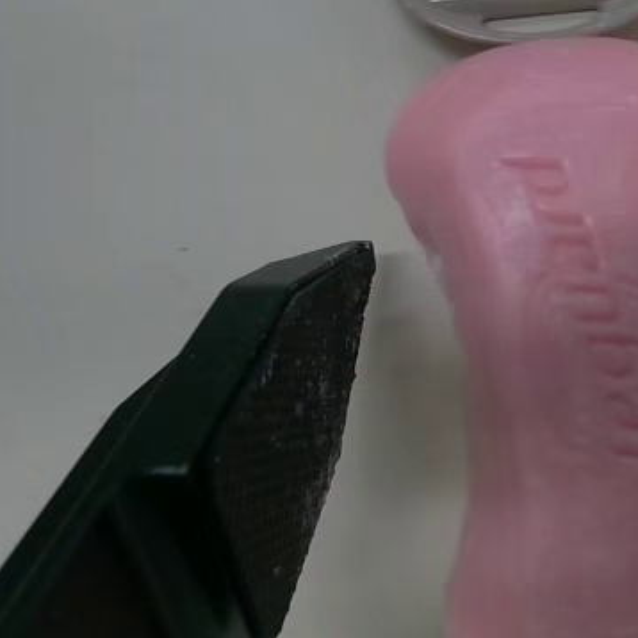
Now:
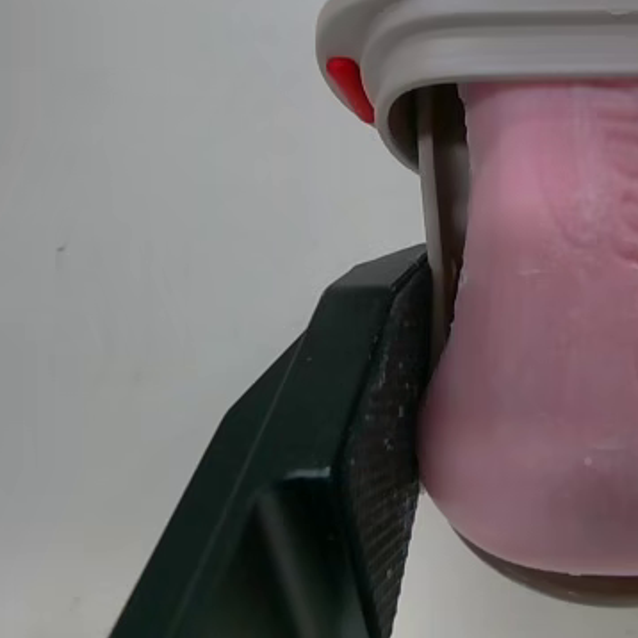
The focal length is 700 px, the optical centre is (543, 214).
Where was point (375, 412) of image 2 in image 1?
on the gripper
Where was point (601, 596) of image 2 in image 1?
out of view
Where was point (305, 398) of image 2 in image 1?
on the gripper
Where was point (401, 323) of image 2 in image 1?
on the gripper
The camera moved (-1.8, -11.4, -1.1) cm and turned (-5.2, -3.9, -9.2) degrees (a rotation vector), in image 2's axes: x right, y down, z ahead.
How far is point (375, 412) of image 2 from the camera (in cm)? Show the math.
Same point in image 1: it moves with the camera, so can't triangulate
Depth ~ 6.8 cm
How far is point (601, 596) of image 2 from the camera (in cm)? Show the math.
Same point in image 1: out of view, so can't triangulate
Depth ~ 7.6 cm
